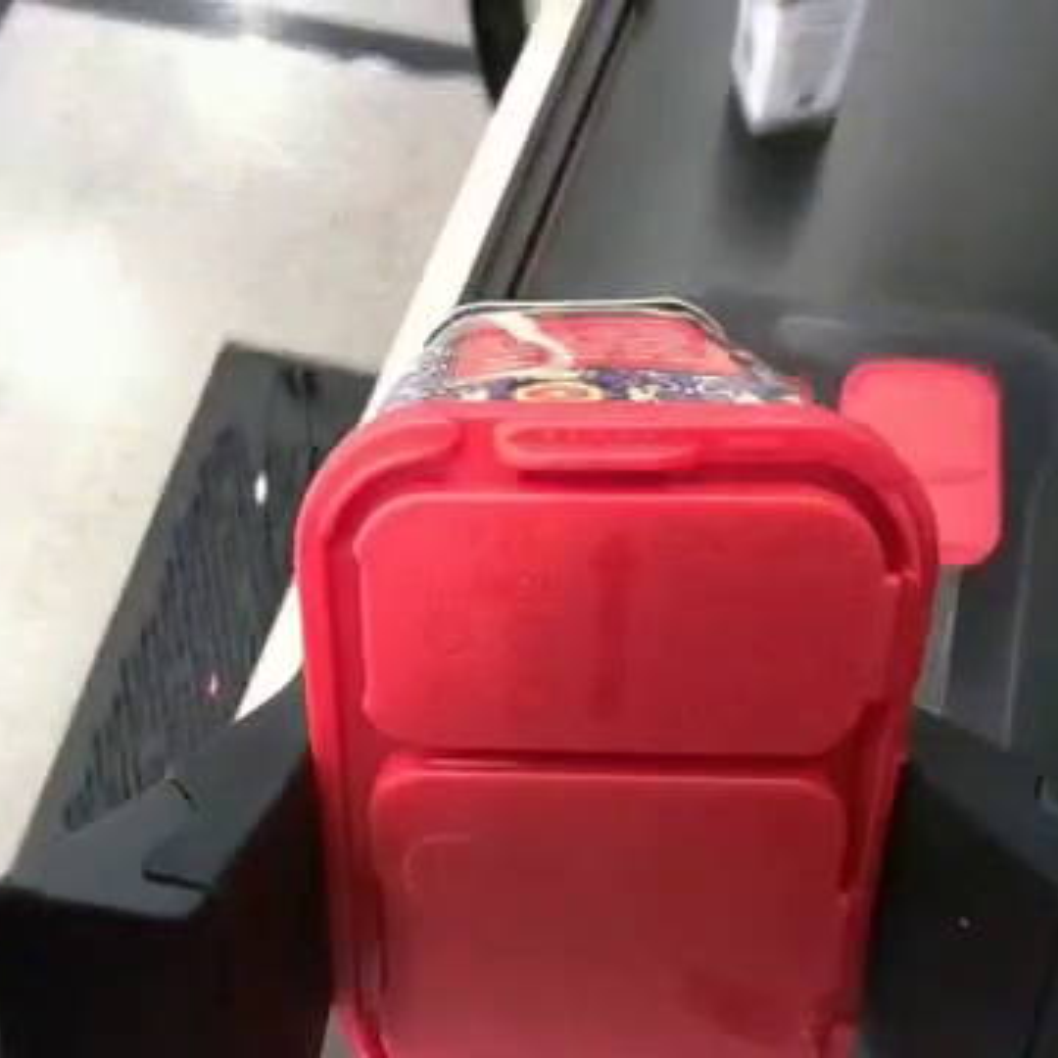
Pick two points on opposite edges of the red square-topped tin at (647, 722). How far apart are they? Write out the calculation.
True size ≈ 4.7 cm
Endpoints: (310, 722), (909, 722)
Size in pixels = 909 − 310 = 599 px
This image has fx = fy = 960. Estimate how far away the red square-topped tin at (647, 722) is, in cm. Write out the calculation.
Distance from the camera = focal length × true size ÷ size in pixels = 960 × 4.7 ÷ 599 = 7.5 cm
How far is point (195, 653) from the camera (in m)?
1.264
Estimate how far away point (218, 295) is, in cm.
148.9
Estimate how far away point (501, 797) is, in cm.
7.3
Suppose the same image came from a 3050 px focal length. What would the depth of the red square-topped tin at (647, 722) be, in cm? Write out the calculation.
Distance from the camera = focal length × true size ÷ size in pixels = 3050 × 4.7 ÷ 599 = 23.9 cm
